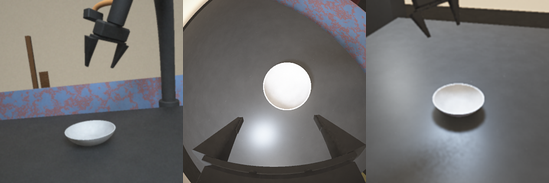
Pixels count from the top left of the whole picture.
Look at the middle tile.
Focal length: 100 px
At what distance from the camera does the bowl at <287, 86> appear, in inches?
13.3
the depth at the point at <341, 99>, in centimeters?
30.2
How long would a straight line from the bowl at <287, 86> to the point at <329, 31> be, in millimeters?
557
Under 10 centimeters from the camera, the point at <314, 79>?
no
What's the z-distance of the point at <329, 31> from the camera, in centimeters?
51.5
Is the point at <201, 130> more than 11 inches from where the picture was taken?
yes
